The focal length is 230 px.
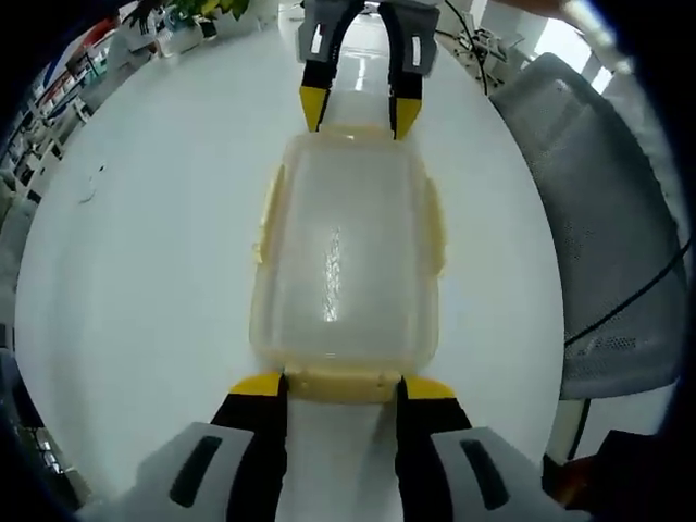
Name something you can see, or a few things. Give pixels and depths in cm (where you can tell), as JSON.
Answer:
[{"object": "end latch", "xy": [340, 384], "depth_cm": 10.7}, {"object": "clear container", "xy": [346, 256]}, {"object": "white table", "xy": [141, 272]}]

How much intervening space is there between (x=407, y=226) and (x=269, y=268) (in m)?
0.09

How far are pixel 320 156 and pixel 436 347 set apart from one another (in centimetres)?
15.9

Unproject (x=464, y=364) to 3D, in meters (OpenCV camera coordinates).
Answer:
(0.079, 0.063, 0.127)

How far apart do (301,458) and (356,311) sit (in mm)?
103

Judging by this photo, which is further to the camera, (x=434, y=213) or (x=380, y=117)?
(x=380, y=117)

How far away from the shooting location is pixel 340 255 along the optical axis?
140 millimetres

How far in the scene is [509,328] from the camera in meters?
0.14

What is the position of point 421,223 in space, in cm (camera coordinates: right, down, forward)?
(5.2, -3.1, 14.9)

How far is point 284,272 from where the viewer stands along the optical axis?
134mm

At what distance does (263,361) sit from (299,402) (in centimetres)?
3.3

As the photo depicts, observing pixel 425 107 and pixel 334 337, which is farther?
pixel 425 107

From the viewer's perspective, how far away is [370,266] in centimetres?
13.9

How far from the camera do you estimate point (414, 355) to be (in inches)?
5.00

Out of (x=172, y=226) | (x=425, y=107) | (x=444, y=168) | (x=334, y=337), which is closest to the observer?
(x=334, y=337)

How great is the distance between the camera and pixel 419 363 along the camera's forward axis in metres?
0.13

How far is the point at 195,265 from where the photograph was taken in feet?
0.46

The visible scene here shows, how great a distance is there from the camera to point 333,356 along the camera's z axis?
12.3 cm
